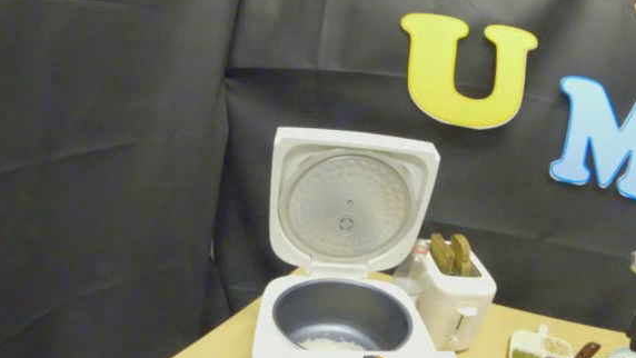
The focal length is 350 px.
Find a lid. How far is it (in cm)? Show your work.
Position in the image: (354, 179)
Endpoints: (270, 196), (425, 210)
Size in the image = √((425 − 270)² + (210 − 196)²) = 156 px
Real size ≈ 25.5 cm
Depth = focal length × real size ÷ size in the image = 350 × 25.5 ÷ 156 = 57.2 cm
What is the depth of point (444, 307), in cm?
60.1
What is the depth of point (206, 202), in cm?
109.5
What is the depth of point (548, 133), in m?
0.70
